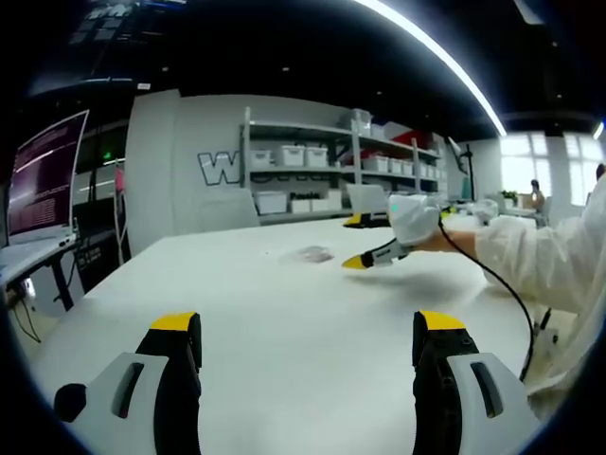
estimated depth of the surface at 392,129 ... 406 cm
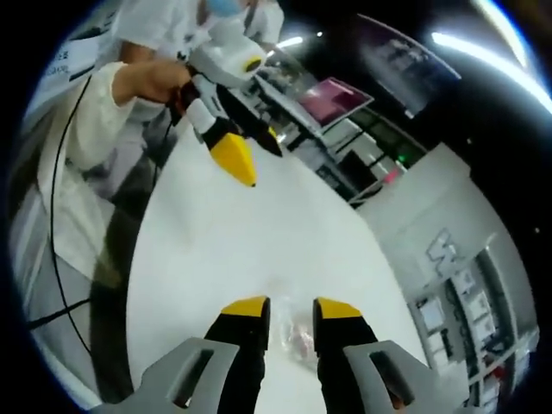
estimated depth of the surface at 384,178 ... 258 cm
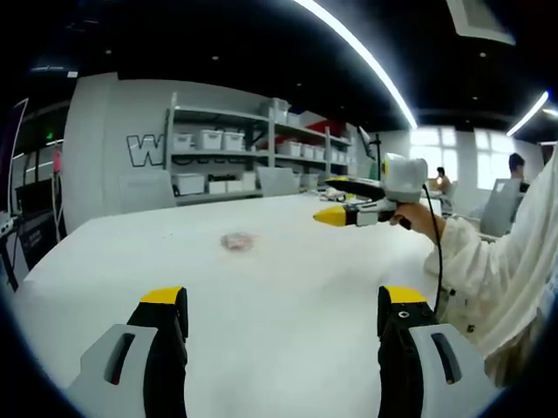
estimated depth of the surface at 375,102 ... 363 cm
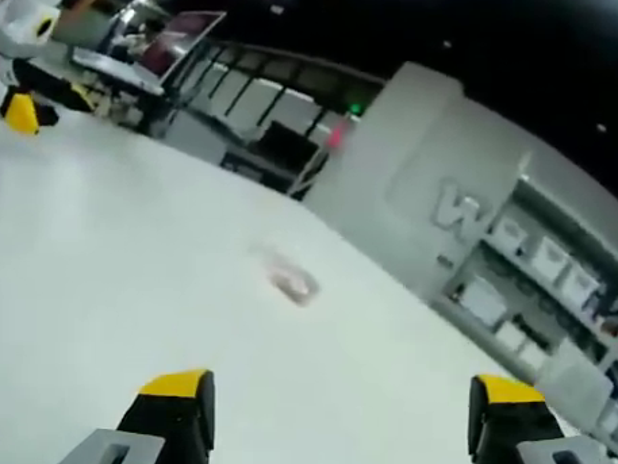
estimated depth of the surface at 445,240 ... 251 cm
